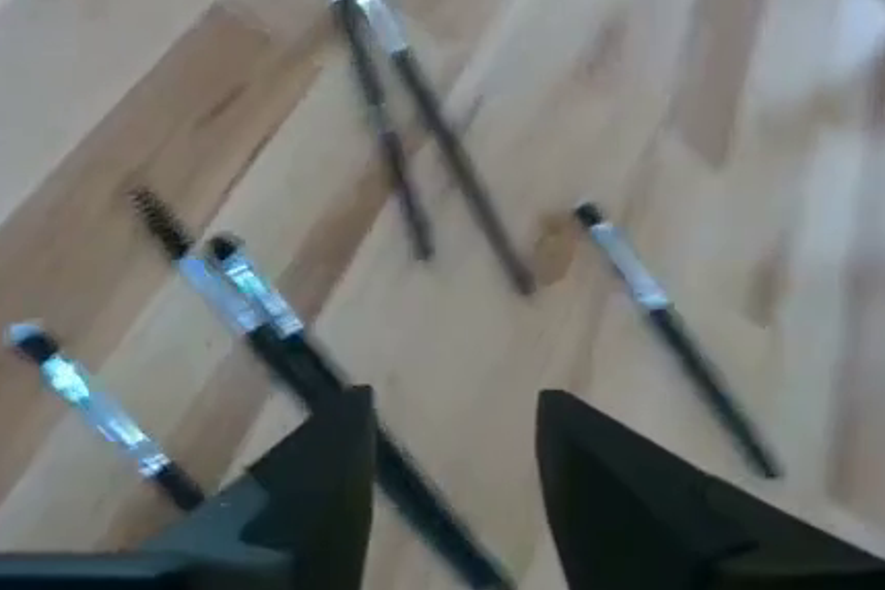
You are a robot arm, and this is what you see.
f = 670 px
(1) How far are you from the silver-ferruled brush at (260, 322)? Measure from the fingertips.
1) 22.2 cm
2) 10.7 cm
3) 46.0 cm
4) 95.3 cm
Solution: 2)
